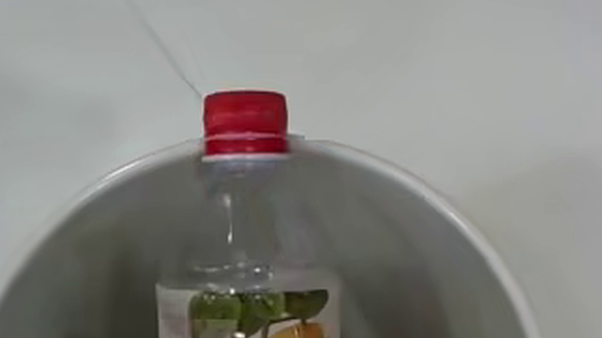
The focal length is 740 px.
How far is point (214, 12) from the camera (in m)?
0.602
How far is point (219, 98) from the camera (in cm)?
26.0
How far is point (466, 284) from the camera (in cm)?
28.4
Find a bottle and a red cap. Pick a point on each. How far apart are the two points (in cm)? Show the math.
Bottle: pixel (247, 323), depth ≈ 24.4 cm
Red cap: pixel (229, 120), depth ≈ 25.7 cm
Difference in the image plane ≈ 7.0 cm
Depth difference = 25.7 − 24.4 = 1.3 cm
Total distance = √(difference in the image plane² + depth difference²) = √(7.0² + 1.3²) = 7.1 cm
